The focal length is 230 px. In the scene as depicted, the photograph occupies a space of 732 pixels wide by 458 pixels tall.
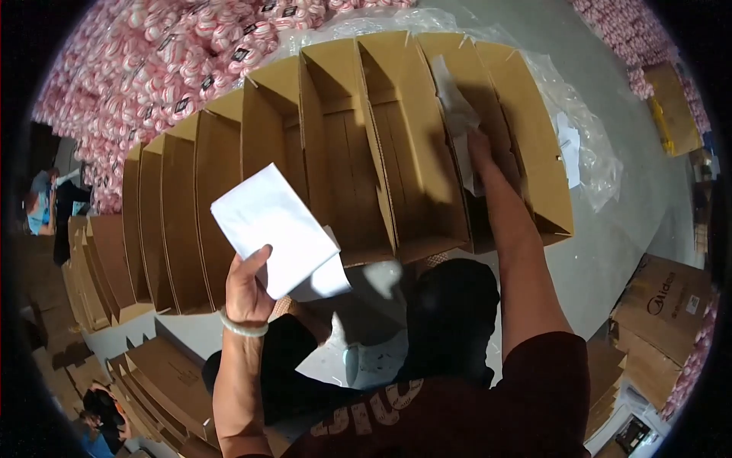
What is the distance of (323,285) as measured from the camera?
0.435 m

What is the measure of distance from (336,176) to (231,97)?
42.5cm

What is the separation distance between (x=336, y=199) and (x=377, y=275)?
266mm

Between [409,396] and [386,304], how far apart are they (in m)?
0.493

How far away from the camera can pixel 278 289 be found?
11.60 inches

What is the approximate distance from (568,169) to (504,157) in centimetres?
49.6

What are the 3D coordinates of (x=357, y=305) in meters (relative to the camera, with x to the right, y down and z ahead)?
(-0.042, 0.233, 0.735)

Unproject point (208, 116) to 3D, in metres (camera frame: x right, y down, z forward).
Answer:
(-0.464, -0.335, 0.487)

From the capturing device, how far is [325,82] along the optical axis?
0.630 m

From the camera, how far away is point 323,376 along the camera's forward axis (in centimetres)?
74.3

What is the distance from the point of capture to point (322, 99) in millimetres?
654

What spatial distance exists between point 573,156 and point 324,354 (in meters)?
1.216

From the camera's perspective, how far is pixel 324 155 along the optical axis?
698 millimetres

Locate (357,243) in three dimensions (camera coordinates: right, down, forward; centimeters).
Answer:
(-3.9, 3.2, 71.3)

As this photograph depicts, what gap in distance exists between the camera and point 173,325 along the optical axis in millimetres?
649

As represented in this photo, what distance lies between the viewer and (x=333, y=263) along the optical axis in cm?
42.3

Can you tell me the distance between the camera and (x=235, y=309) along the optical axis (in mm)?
246
